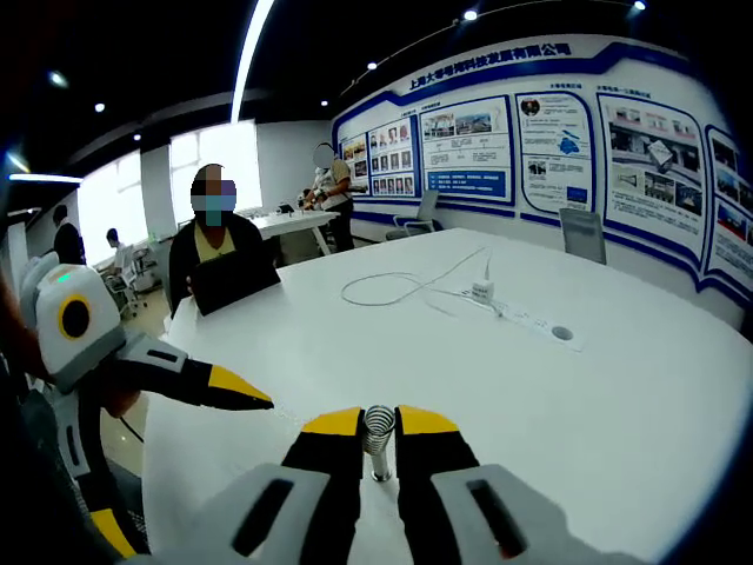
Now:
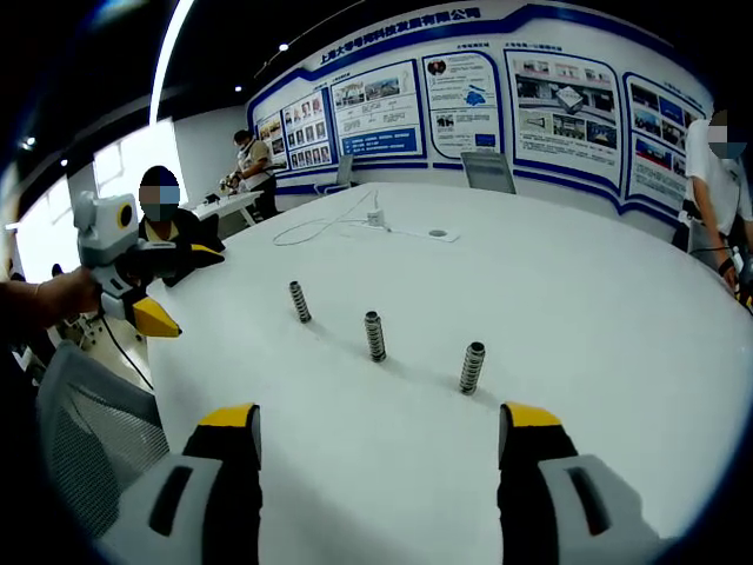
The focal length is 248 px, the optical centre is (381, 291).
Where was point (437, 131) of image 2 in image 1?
[528, 178]
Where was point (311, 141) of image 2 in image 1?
[395, 170]
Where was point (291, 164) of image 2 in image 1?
[372, 190]
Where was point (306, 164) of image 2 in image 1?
[388, 192]
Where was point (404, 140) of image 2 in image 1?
[492, 183]
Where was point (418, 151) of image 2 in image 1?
[506, 197]
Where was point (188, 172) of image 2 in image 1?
[266, 177]
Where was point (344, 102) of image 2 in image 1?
[432, 134]
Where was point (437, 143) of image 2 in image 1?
[527, 191]
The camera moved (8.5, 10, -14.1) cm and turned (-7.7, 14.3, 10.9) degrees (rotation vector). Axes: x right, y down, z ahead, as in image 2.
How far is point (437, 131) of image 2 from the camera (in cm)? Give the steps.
Match in image 1: (528, 178)
Lens distortion: too large to triangulate
Depth by eye ~ 192.0 cm
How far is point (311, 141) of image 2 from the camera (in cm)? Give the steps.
Match in image 1: (395, 170)
Lens distortion: too large to triangulate
Depth by eye ~ 294.2 cm
